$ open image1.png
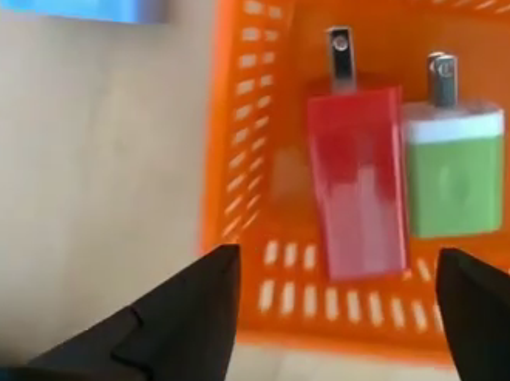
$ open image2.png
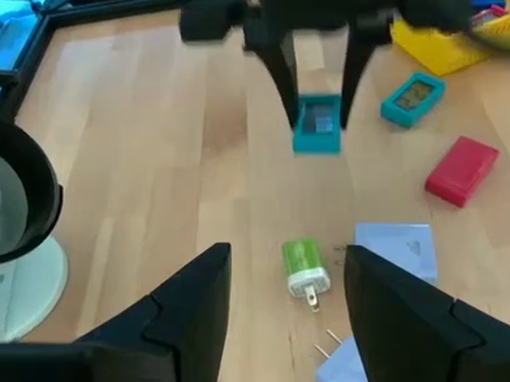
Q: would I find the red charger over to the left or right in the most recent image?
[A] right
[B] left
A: A
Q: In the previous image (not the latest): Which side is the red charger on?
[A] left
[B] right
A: B
